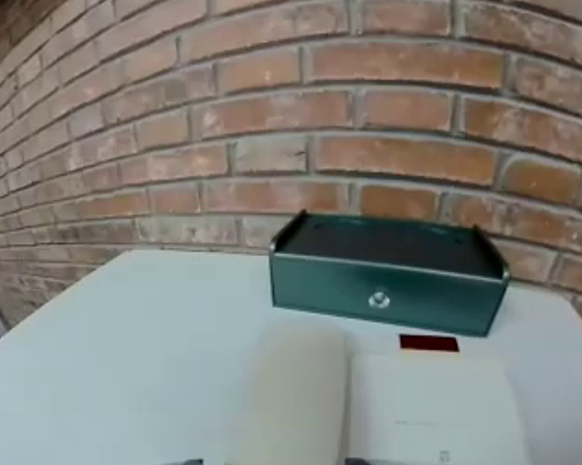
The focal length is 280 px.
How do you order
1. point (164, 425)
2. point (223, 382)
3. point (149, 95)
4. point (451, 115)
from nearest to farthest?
1. point (164, 425)
2. point (223, 382)
3. point (451, 115)
4. point (149, 95)

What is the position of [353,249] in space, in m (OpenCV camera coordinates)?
(0.067, 0.017, 0.306)

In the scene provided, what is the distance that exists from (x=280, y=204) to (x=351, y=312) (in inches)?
8.31

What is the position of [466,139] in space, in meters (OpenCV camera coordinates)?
(0.215, -0.126, 0.335)

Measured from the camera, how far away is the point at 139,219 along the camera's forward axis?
21.12 inches

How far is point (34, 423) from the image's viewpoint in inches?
6.26

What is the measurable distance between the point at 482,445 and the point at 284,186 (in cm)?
38.8

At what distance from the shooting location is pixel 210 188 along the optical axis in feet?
1.531

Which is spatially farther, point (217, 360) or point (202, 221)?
point (202, 221)

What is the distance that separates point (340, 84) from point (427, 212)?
0.655 feet

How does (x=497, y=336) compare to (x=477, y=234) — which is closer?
(x=497, y=336)

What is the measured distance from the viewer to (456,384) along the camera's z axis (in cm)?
13.0

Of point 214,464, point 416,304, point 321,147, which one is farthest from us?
point 321,147

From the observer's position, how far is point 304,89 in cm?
37.7

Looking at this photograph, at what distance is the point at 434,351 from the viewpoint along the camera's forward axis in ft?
0.502

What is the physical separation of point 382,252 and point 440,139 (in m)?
0.174

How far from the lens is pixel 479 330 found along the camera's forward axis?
0.251 meters

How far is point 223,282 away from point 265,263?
0.261 feet

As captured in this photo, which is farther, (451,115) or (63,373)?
(451,115)

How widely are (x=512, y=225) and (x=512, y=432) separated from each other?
0.325 m

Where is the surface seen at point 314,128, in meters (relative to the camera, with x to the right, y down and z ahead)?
(0.031, -0.140, 0.391)

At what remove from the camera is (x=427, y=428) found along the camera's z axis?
108 millimetres

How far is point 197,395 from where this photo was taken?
199 mm
